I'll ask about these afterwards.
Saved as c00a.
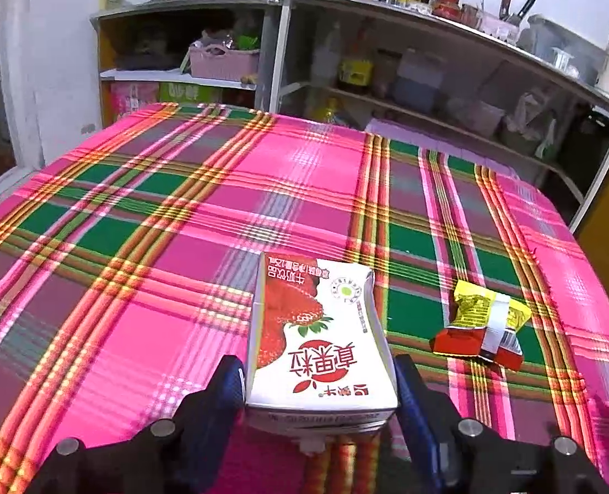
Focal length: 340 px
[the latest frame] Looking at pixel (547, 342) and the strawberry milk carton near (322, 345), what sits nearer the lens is the strawberry milk carton near (322, 345).
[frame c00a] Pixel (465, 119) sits 1.022 m from the camera.
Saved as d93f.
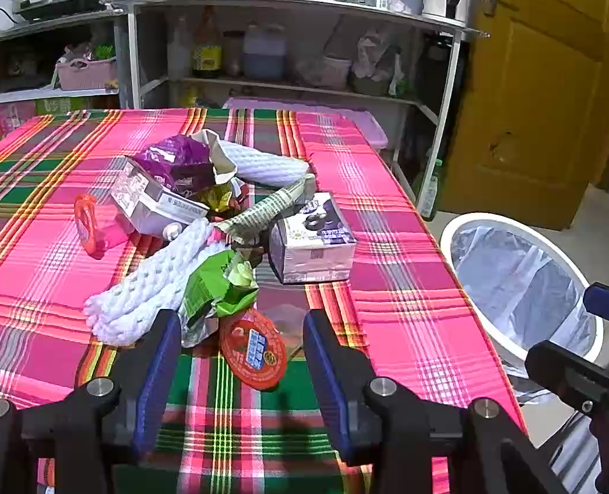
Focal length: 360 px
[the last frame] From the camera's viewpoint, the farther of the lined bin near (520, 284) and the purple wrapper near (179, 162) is the lined bin.
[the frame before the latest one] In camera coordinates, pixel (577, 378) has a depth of 0.159 m.
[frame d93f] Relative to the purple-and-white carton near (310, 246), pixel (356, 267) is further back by 0.044 m.
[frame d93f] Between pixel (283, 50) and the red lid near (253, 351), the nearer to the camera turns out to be the red lid near (253, 351).
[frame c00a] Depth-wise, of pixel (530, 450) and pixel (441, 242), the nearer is pixel (530, 450).
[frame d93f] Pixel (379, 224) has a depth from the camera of 0.340 m.
